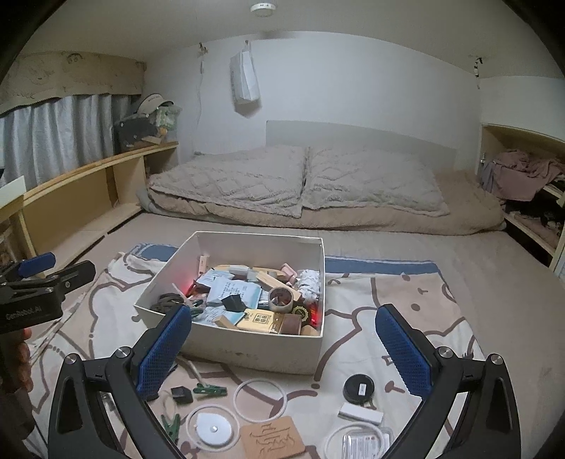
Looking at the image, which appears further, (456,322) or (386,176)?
(386,176)

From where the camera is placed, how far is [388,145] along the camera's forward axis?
1011mm

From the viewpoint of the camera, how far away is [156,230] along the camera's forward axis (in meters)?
0.76

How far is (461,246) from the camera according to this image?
2.201ft

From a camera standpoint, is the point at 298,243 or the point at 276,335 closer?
the point at 276,335

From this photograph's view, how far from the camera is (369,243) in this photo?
725 mm

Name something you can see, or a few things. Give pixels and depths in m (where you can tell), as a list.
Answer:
- cork coaster (272, 438)
- black round case (358, 387): 0.263 m
- white box (254, 351): 0.281 m

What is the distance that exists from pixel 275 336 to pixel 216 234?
1.036 ft

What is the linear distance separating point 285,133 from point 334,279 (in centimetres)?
87.6

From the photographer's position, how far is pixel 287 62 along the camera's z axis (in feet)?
2.81

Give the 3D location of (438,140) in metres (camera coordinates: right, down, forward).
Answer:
(0.910, -0.604, 0.942)

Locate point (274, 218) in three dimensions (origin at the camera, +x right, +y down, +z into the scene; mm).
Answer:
(-37, -91, 824)

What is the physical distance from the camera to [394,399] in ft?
0.79

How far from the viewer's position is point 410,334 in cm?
7.5

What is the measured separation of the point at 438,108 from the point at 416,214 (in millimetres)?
755

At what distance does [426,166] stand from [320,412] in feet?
3.85

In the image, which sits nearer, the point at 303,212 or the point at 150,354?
the point at 150,354

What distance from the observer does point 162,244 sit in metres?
0.66
